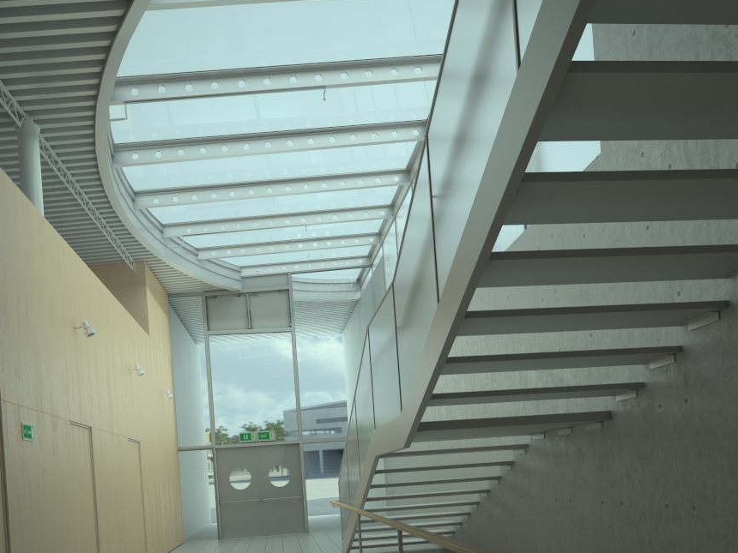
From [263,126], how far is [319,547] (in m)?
6.85

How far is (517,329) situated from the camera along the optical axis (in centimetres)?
428

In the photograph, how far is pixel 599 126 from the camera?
9.83ft

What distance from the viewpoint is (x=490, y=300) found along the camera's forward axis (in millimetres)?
8409

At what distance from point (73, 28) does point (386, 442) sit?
455cm

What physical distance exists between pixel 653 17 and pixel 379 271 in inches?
546

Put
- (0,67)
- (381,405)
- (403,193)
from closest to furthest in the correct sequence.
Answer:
(381,405) < (0,67) < (403,193)

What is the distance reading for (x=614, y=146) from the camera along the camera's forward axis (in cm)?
554

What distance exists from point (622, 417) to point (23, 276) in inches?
213

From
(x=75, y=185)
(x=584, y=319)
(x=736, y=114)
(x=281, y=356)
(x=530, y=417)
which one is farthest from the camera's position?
(x=281, y=356)

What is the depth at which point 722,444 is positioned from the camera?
4.01m

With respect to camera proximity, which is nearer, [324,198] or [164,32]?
[164,32]

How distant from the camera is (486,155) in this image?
3.27 metres

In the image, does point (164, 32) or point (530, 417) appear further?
point (164, 32)

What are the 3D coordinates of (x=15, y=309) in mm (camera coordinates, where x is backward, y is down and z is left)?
(-6626, 291, 3134)

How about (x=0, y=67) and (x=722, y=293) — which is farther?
(x=0, y=67)

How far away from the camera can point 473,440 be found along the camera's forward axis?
9.08 meters

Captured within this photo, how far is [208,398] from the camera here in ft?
54.3

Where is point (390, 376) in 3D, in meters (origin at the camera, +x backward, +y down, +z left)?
(-5.89, 0.79, -0.17)

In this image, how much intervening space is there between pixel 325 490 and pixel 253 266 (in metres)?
5.45

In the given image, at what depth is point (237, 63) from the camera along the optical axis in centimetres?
911

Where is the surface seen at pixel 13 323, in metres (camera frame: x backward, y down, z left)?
(-6.50, 0.41, 3.11)

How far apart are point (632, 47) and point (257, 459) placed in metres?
13.1
